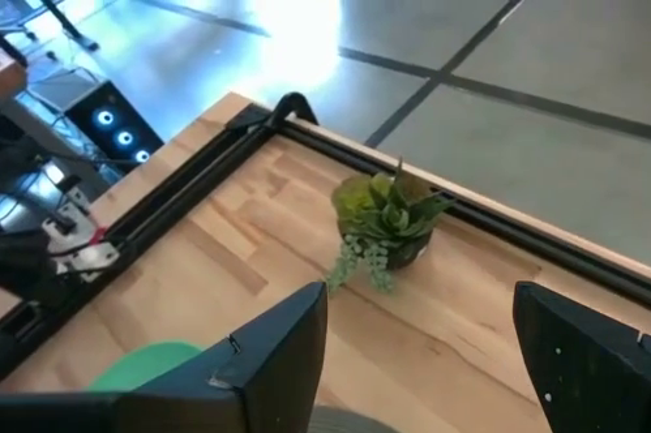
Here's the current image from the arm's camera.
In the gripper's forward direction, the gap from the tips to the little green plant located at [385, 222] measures twenty-seven centimetres.
